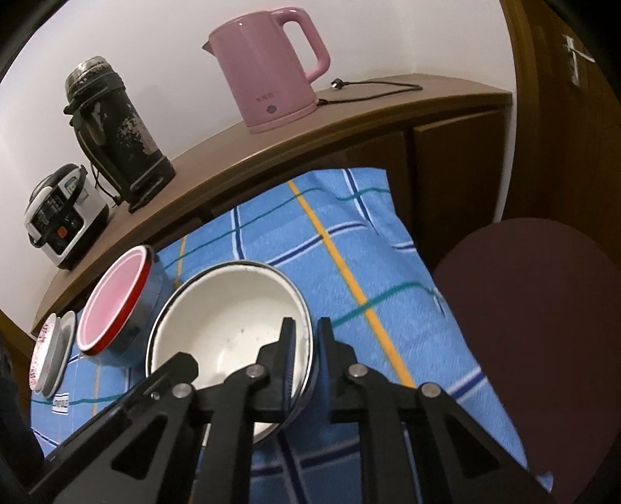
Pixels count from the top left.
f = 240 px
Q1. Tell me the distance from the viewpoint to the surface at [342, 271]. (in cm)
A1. 17.5 cm

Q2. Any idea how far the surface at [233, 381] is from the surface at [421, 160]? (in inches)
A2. 16.4 in

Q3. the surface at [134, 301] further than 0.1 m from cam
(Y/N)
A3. Y

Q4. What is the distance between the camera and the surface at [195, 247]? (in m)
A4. 0.268 m

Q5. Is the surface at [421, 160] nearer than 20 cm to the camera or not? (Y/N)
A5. N

